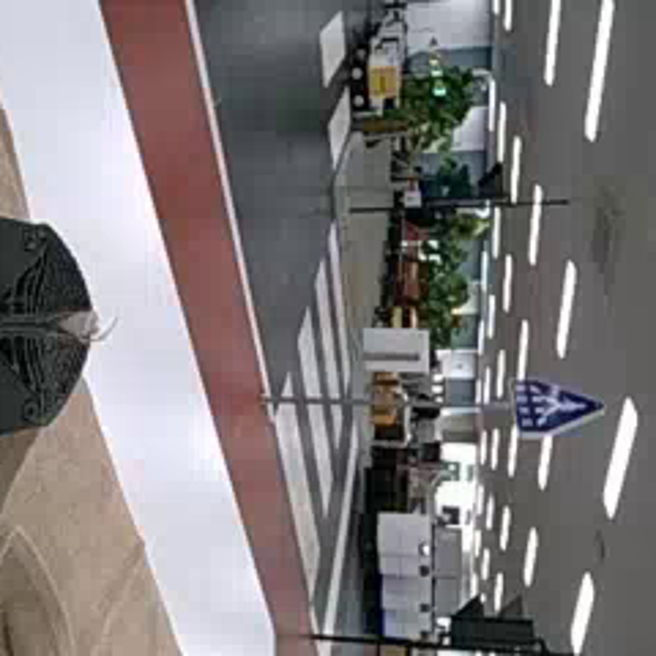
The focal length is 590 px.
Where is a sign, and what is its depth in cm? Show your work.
Location: (553, 408)
Edge pixels: (515, 407), (602, 407)
Span in pixels = 602 - 515 = 87 px
True span ≈ 47.3 cm
Distance from the camera = focal length * true span / span in pixels = 590 * 47.3 / 87 = 320.8 cm
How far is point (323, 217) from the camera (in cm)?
624.1
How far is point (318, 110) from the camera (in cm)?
600.2
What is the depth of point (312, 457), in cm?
553.1
